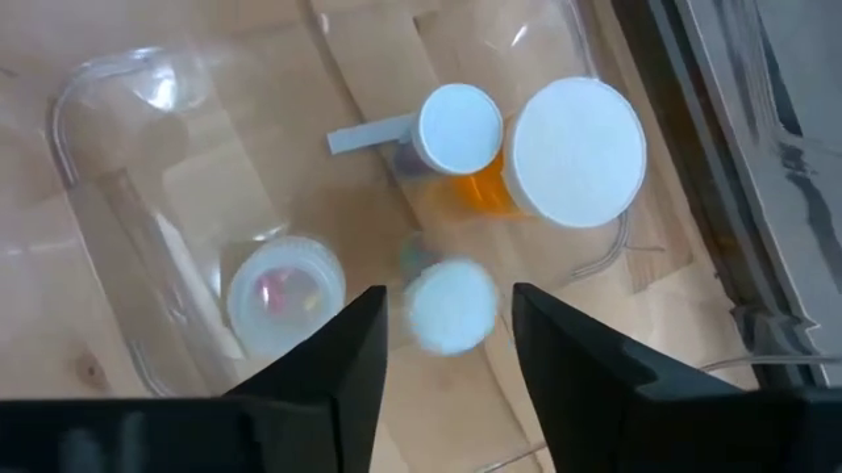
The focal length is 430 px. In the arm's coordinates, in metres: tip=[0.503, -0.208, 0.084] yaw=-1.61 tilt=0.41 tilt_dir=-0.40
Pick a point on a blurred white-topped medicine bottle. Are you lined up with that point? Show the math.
Blurred white-topped medicine bottle: pixel (451, 306)
Spot straight below the gripper: (452, 302)
Gap right in the picture ~ 0.000 m
Gap up in the picture ~ -0.001 m
Picture right, in the arm's axes = (cos(yaw), sin(yaw)) = (cos(-1.61), sin(-1.61)) = (-0.039, -0.999)
Picture up, in the arm's axes = (-sin(yaw), cos(yaw)) = (0.999, -0.039)
Move = gap right * picture right + gap up * picture up = 0.000 * (-0.039, -0.999) + (-0.001) * (0.999, -0.039) = (-0.001, 0.000) m
Goal = tip + move = (0.503, -0.208) + (-0.001, 0.000) = (0.502, -0.208) m
Length of the move = sqrt((-0.001)**2 + 0.000**2) = 0.001 m
Lined up (within 0.02 m)? 0.001 < 0.02, so yes
